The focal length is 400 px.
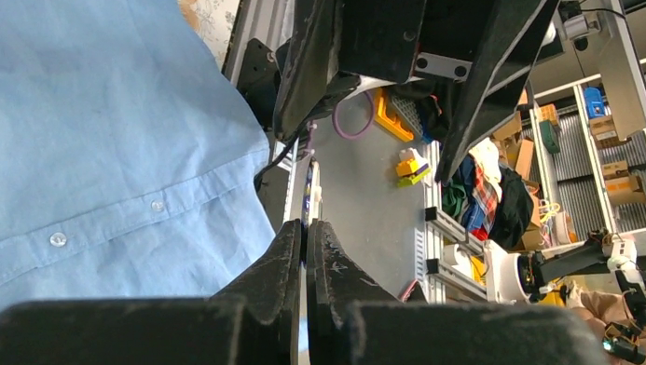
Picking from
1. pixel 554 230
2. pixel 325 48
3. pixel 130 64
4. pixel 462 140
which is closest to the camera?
pixel 462 140

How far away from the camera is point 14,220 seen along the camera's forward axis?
0.296 metres

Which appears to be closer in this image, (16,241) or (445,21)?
(445,21)

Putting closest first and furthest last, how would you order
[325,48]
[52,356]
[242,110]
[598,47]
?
[52,356]
[325,48]
[242,110]
[598,47]

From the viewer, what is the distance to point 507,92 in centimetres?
18.9

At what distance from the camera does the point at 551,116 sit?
3973mm

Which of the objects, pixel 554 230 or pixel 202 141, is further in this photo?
pixel 554 230

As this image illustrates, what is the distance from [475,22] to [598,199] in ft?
12.641

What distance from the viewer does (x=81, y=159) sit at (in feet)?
1.126

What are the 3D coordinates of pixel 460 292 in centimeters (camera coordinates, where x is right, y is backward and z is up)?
(29.5, -87.0, -23.8)

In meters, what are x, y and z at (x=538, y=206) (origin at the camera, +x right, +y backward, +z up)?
(1.682, -3.150, -0.185)

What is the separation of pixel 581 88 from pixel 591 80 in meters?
0.122

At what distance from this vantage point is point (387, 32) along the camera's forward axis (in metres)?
0.199

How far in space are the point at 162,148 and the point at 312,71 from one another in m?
0.281

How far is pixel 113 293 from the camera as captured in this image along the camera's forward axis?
337 mm

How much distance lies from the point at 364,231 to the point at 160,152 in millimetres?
356

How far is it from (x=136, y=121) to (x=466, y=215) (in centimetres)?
107.6

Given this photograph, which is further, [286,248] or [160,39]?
[160,39]

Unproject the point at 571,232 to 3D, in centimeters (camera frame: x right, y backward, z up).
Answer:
(210.1, -340.2, -42.0)

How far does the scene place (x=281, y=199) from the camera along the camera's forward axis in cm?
52.2

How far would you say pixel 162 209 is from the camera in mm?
389

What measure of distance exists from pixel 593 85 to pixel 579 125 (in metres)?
0.384

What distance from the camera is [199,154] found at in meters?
0.432
